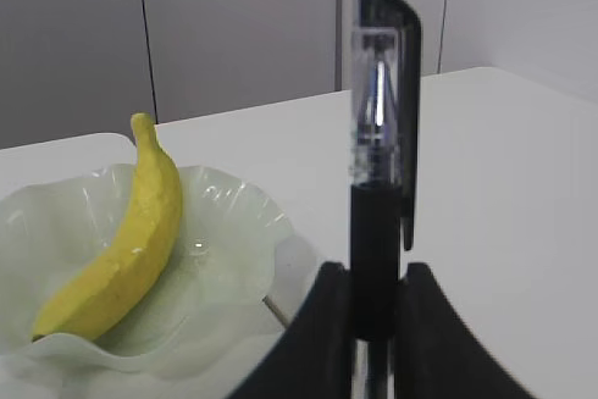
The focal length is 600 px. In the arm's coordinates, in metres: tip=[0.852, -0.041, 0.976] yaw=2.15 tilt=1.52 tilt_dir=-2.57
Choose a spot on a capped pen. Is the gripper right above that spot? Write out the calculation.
Capped pen: pixel (378, 192)
Where the gripper would land: (371, 281)
Error right in the image ≈ -0.001 m
Error up in the image ≈ -0.004 m
Image right, in the arm's axes = (cos(yaw), sin(yaw)) = (cos(2.15), sin(2.15)) = (-0.547, 0.837)
Image up, in the arm's axes = (-sin(yaw), cos(yaw)) = (-0.837, -0.547)
Move = error right × image right + error up × image up = -0.001 × (-0.547, 0.837) + (-0.004) × (-0.837, -0.547) = (0.004, 0.001) m
New position = tip + move = (0.852, -0.041) + (0.004, 0.001) = (0.856, -0.040) m
Distance to move = √(0.004² + 0.001²) = 0.004 m
Lined up (within 0.02 m)? 0.004 < 0.02, so yes
